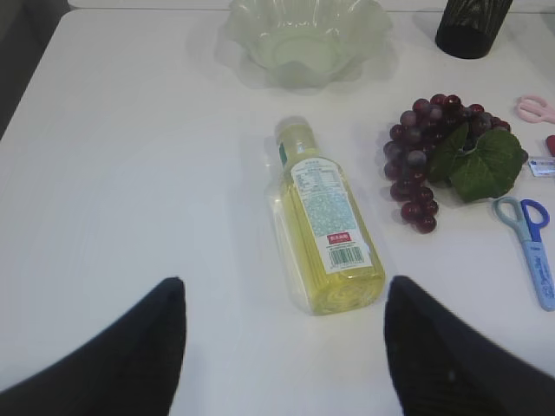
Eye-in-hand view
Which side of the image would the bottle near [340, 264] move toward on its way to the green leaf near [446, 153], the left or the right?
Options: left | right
right
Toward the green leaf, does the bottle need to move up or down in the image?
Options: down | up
up
